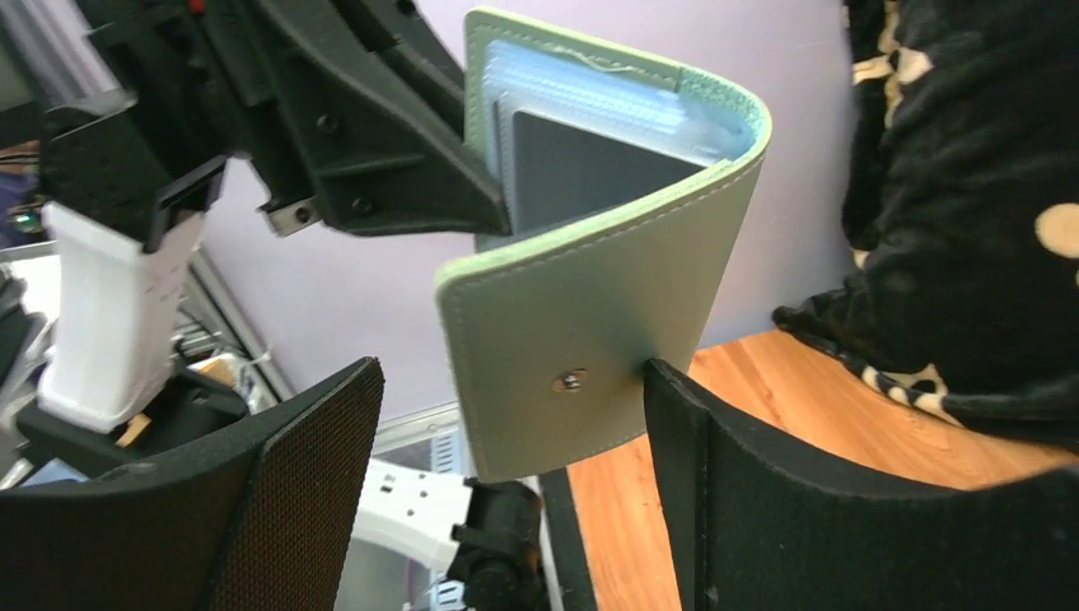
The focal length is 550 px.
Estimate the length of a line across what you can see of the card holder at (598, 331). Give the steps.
True span ≈ 10.9 cm
Edges: (573, 461), (622, 46)
Span in pixels = √((622 - 573)² + (461 - 46)²) = 418 px
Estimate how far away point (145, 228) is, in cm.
27.1
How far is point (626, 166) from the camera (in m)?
0.13
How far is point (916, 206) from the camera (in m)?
0.54
